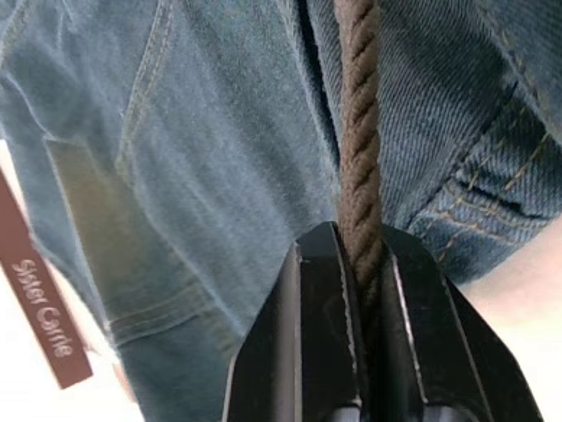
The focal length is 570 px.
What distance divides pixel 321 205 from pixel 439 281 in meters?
0.10

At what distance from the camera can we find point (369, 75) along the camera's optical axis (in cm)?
8.8

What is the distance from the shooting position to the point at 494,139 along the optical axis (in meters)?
0.11

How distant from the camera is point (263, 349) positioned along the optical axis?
67mm

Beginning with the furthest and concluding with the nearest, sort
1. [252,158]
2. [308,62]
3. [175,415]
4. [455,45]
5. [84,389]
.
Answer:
[84,389]
[175,415]
[252,158]
[308,62]
[455,45]

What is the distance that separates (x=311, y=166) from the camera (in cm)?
16.5

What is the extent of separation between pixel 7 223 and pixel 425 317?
1.765ft

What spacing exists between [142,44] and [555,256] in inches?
6.74

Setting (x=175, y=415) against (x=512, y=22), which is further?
(x=175, y=415)

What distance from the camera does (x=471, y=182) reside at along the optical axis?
0.371 feet

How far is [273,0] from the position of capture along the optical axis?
151 millimetres

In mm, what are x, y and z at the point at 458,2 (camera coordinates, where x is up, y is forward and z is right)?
(39, 104, 33)

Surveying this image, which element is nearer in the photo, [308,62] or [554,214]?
[554,214]

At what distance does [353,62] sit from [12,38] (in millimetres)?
278

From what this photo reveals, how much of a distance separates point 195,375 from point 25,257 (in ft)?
1.06

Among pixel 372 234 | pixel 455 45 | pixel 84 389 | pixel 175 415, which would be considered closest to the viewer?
pixel 372 234

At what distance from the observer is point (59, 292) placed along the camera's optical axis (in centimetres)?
53.1

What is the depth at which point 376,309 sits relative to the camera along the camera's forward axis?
0.257ft

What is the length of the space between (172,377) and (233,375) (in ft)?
0.73

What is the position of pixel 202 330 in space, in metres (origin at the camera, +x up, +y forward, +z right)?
(-0.056, 0.275, -0.037)

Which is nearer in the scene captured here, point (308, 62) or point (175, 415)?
point (308, 62)

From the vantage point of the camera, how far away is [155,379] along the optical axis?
277 millimetres

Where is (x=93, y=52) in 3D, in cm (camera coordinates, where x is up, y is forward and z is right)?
(7.2, 26.1, -8.5)
